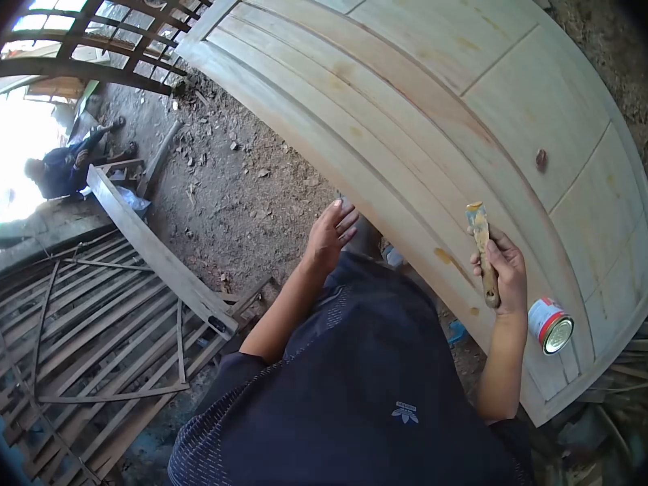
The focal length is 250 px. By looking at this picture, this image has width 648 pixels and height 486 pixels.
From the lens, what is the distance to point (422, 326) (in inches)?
14.16

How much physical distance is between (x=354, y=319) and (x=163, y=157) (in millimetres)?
2004

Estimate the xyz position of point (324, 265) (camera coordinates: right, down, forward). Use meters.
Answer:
(0.002, 0.041, 0.455)

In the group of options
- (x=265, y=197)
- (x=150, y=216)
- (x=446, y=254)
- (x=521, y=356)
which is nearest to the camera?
(x=521, y=356)

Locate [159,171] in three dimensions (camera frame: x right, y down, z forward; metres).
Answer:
(-1.329, -0.588, 1.635)

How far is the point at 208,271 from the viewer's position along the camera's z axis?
172.1 cm

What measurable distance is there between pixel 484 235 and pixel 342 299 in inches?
10.35

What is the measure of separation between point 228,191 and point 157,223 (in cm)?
94.6

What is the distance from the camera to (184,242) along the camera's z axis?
173.0cm

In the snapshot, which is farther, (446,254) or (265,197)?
(265,197)

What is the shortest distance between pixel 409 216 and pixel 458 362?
1.394 m

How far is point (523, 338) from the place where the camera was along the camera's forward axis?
27.5cm

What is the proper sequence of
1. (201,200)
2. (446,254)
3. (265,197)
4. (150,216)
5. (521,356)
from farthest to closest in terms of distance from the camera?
(150,216)
(201,200)
(265,197)
(446,254)
(521,356)

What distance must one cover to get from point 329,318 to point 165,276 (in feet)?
3.967

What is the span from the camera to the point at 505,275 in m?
0.281

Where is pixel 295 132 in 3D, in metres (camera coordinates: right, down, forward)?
(-0.061, -0.240, 0.499)

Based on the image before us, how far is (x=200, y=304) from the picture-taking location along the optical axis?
1160mm

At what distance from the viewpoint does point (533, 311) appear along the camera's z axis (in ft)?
1.401

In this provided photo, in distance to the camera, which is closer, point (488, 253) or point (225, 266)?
point (488, 253)

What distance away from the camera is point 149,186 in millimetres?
1689

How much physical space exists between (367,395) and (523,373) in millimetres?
621

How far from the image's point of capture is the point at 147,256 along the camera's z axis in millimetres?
1180

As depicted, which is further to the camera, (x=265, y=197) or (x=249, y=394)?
(x=265, y=197)
